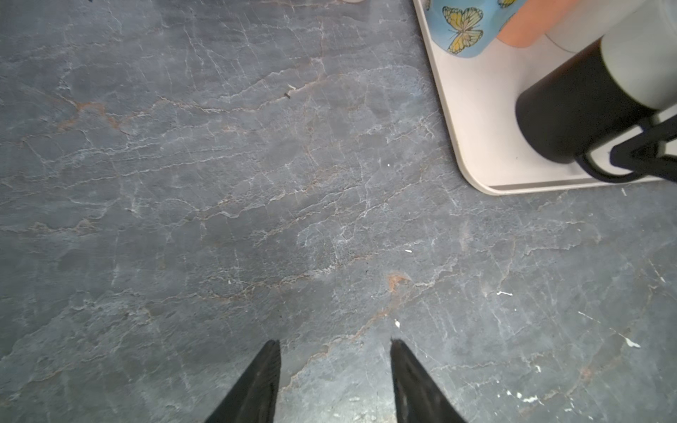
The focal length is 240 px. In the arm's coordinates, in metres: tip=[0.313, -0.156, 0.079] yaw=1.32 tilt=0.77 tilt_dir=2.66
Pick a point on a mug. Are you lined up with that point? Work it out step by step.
Mug: pixel (571, 109)
Going straight down, the gripper lands at: (310, 326)
Gap right in the picture: about 0.222 m
Gap up in the picture: about 0.163 m
Picture right, in the arm's axes = (cos(yaw), sin(yaw)) = (cos(1.32), sin(1.32)) = (0.248, 0.969)
Picture up, in the arm's axes = (-sin(yaw), cos(yaw)) = (-0.969, 0.248)
Move = gap right * picture right + gap up * picture up = 0.222 * (0.248, 0.969) + 0.163 * (-0.969, 0.248) = (-0.103, 0.256) m
Goal = tip + move = (0.313, -0.156) + (-0.103, 0.256) = (0.210, 0.100) m
Length of the move = sqrt((-0.103)^2 + 0.256^2) = 0.276 m
Lined up (within 0.02 m)? 0.276 >= 0.02, so no
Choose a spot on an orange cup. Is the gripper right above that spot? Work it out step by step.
Orange cup: pixel (527, 32)
Going straight down, the gripper lands at: (310, 326)
Gap right in the picture: about 0.237 m
Gap up in the picture: about 0.281 m
Picture right, in the arm's axes = (cos(yaw), sin(yaw)) = (cos(1.32), sin(1.32)) = (0.248, 0.969)
Picture up, in the arm's axes = (-sin(yaw), cos(yaw)) = (-0.969, 0.248)
Move = gap right * picture right + gap up * picture up = 0.237 * (0.248, 0.969) + 0.281 * (-0.969, 0.248) = (-0.214, 0.299) m
Goal = tip + move = (0.313, -0.156) + (-0.214, 0.299) = (0.099, 0.143) m
Length of the move = sqrt((-0.214)^2 + 0.299^2) = 0.368 m
Lined up (within 0.02 m)? 0.368 >= 0.02, so no
